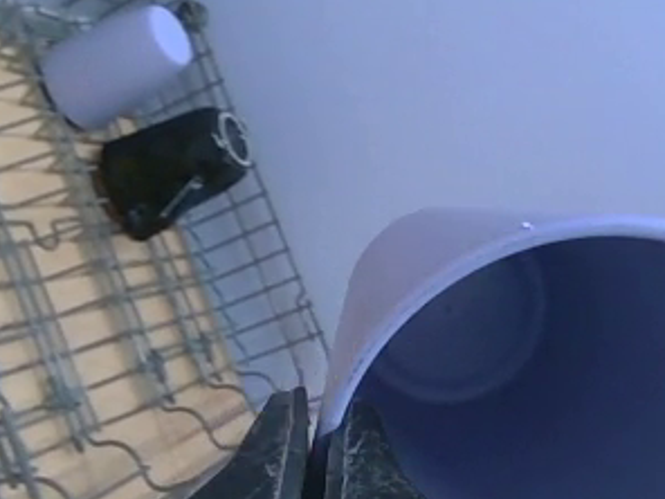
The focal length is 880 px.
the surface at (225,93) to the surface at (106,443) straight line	38.3cm
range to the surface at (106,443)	63.2cm
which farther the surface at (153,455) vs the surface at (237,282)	The surface at (237,282)
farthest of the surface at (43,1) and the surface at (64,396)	The surface at (43,1)
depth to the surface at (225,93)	87.4cm
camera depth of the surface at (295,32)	85.9cm
